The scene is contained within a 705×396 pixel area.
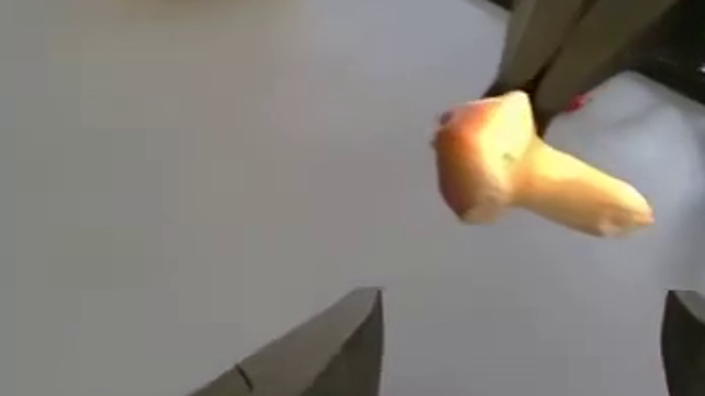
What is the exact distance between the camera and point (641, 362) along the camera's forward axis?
11.71 inches

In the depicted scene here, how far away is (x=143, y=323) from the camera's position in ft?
0.835

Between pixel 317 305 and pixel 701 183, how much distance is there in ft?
0.971

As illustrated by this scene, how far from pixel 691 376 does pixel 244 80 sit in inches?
12.73

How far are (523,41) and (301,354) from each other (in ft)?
0.239

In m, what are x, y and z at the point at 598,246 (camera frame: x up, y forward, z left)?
(-0.027, 0.349, -0.136)

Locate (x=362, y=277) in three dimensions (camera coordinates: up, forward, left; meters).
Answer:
(-0.035, 0.295, -0.005)

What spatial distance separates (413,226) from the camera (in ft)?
1.069

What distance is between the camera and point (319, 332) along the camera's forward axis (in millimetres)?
87

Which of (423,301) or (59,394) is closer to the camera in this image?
(59,394)

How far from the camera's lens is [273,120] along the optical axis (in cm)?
35.6

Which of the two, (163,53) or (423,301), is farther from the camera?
(163,53)

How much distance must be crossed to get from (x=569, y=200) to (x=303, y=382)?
58 mm

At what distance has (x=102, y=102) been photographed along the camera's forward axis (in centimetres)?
33.4

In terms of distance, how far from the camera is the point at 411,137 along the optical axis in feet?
1.232

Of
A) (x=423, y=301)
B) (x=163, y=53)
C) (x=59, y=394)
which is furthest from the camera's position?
(x=163, y=53)

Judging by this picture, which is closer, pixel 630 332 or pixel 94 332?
pixel 94 332

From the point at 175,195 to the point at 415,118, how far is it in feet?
0.496

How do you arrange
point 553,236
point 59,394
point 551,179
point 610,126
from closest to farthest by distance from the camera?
point 551,179 < point 59,394 < point 553,236 < point 610,126

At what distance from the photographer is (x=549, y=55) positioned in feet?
0.387

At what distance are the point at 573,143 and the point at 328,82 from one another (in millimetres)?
163

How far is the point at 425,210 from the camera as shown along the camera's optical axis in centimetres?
33.5

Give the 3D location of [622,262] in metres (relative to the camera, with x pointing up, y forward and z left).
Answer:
(-0.036, 0.345, -0.149)
